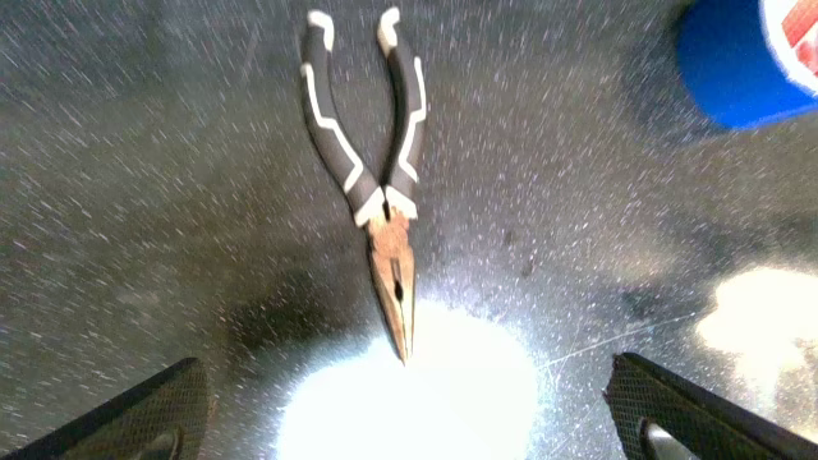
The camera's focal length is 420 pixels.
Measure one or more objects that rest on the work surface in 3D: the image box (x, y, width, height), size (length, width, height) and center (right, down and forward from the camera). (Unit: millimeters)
needle nose pliers: [300, 8, 127, 356]; [170, 56, 16]; [-20, -26, 196] mm

